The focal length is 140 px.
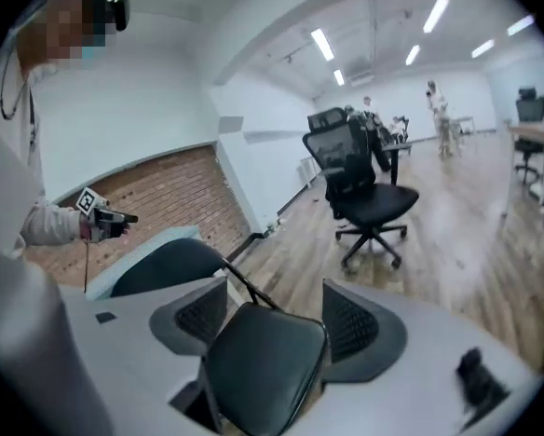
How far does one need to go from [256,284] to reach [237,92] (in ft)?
9.24

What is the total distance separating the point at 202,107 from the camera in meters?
1.38

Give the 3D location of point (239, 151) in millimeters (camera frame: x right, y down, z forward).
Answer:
(-435, -895, 1758)

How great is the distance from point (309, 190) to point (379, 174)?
1.64m

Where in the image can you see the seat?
(262, 369)

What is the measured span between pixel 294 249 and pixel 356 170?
98.5 centimetres

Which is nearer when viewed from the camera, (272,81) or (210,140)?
(210,140)

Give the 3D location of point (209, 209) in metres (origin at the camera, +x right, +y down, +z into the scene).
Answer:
(-0.752, -0.102, 1.604)

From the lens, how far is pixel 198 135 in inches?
54.19

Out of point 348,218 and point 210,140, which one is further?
point 210,140

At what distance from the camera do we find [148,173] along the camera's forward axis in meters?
1.09

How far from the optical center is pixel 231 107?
1470 mm

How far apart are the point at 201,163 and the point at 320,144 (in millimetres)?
1360

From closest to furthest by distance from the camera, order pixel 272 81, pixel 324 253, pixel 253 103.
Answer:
pixel 324 253 → pixel 253 103 → pixel 272 81

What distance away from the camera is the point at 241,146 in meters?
1.79

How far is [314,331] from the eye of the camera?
36.9 centimetres

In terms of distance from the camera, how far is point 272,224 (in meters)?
2.00

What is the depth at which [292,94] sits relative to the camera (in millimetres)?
3560
